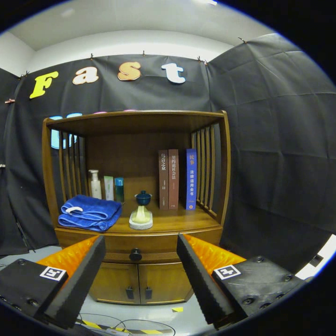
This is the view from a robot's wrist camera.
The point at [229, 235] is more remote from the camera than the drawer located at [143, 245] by 64.0 centimeters.
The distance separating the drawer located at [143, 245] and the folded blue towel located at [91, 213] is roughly 19.9 centimeters.
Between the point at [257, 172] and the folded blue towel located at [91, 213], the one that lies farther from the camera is the point at [257, 172].
